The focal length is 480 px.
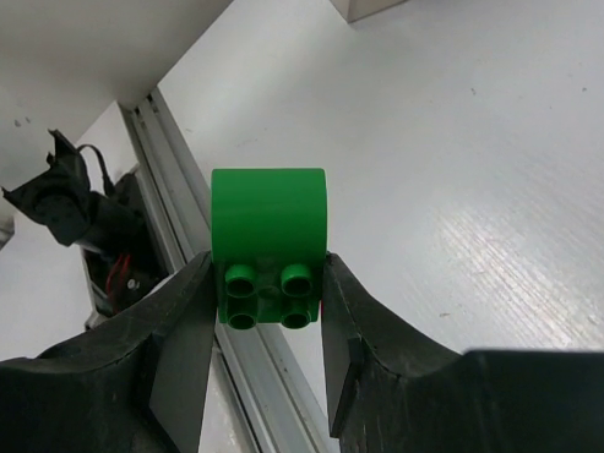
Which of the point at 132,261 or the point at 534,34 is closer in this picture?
the point at 534,34

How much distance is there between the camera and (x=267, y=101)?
0.525 m

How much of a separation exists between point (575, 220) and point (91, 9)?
2.164ft

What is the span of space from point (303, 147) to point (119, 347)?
0.397m

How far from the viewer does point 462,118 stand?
369 millimetres

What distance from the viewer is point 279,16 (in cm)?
58.4

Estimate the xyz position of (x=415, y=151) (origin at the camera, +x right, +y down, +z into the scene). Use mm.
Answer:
(90, -60, 382)

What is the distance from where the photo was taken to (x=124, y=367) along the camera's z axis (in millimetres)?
66

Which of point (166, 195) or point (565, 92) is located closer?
point (565, 92)

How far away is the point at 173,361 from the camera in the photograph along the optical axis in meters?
0.091

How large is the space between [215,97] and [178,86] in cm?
10.3

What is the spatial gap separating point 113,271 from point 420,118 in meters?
0.365

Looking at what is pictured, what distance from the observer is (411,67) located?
422mm

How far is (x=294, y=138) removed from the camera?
0.474 m

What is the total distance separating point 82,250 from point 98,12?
34.1 centimetres

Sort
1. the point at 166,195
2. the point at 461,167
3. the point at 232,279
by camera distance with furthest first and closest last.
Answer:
the point at 166,195 → the point at 461,167 → the point at 232,279

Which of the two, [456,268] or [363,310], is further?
[456,268]

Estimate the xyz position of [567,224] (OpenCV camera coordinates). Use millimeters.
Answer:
(161, -1, 295)

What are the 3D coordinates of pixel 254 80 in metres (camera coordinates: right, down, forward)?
(-0.056, -0.172, 0.557)

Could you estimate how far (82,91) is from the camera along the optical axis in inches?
28.23

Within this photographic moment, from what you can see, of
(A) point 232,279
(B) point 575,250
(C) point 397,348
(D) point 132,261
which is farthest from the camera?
(D) point 132,261

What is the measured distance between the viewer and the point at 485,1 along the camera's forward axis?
40.2 centimetres

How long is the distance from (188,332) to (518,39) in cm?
36.8
